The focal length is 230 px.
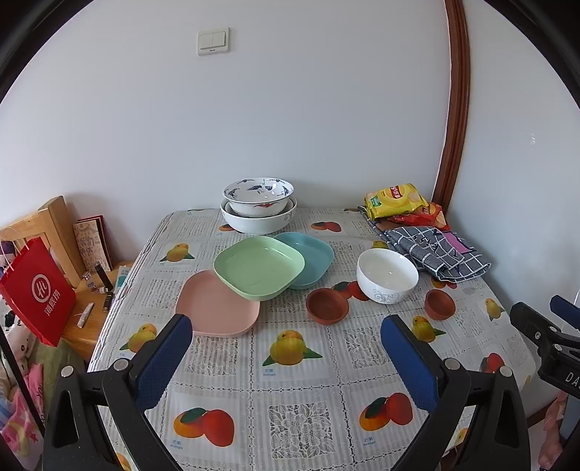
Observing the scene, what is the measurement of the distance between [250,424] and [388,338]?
0.771 feet

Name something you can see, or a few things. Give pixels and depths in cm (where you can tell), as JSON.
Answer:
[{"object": "larger white bowl", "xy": [258, 221], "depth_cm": 50.2}, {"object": "blue-patterned bowl", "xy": [258, 195], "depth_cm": 64.1}, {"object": "pink plate", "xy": [216, 304], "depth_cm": 36.5}, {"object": "red bag", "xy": [36, 290]}, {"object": "checked cloth", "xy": [437, 256]}, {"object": "green plate", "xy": [258, 267], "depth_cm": 41.7}]

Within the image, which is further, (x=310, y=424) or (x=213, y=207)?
(x=213, y=207)

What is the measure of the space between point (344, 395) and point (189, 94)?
0.77m

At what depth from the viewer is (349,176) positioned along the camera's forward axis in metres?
0.69

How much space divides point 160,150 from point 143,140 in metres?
0.07

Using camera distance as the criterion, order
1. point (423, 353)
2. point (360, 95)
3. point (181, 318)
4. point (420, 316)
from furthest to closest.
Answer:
point (360, 95) → point (420, 316) → point (181, 318) → point (423, 353)

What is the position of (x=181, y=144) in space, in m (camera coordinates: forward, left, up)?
(0.578, 0.319, 0.277)

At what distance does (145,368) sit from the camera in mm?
60

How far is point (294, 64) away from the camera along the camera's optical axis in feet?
1.65

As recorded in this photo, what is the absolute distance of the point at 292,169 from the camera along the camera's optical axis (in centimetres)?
66.4

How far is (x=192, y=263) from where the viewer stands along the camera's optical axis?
0.46 metres

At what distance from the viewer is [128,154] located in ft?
1.82

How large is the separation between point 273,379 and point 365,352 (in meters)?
0.15

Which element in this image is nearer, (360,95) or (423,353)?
(423,353)

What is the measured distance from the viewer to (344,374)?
0.27 metres

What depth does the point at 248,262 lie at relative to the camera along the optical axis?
424 mm

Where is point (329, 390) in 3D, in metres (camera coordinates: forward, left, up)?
(0.252, -0.055, -0.210)
